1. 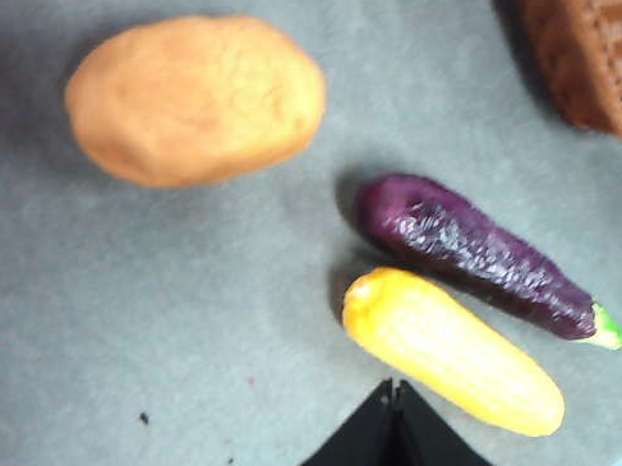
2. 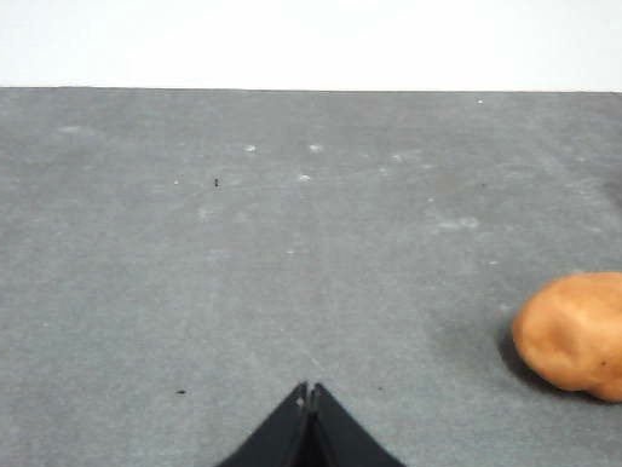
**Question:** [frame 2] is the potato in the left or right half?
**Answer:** Right

